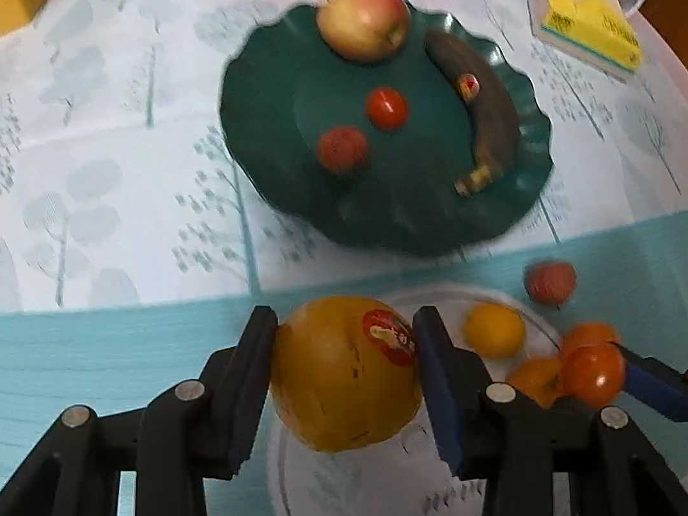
The width of the tomato at (385,107) is 3 centimeters.
The distance from the camera to the green plate at (286,89) is 28 centimeters.
The distance from the camera to the apple at (364,23) comes out to 26 centimeters.
distance from the green plate at (286,89) to the dark banana at (474,80) is roughly 14 centimeters
